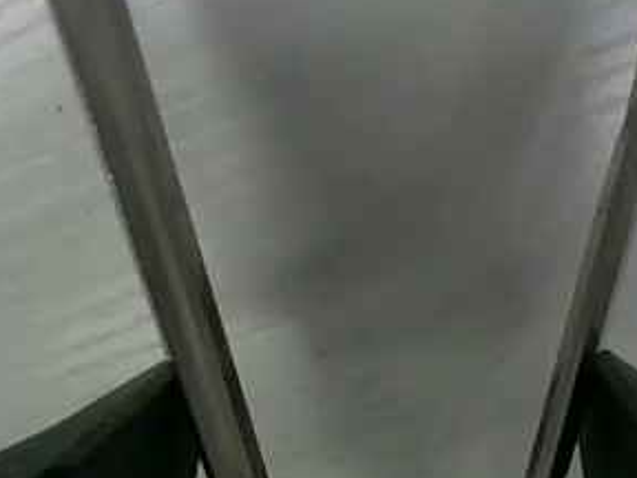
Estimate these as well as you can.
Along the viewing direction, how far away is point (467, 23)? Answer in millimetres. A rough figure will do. 154 millimetres.
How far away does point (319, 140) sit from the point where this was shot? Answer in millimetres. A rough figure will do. That's 165 millimetres.
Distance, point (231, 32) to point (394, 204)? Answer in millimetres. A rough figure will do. Roughly 43 millimetres.
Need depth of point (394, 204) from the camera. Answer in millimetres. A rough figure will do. The depth is 168 millimetres.
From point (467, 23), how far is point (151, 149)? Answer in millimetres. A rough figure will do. roughly 63 millimetres
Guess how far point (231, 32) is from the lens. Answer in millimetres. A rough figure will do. Roughly 160 millimetres from the viewpoint.
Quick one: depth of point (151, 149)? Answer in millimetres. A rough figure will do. It's roughly 168 millimetres from the lens.
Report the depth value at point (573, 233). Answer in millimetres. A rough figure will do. I'd estimate 166 millimetres.
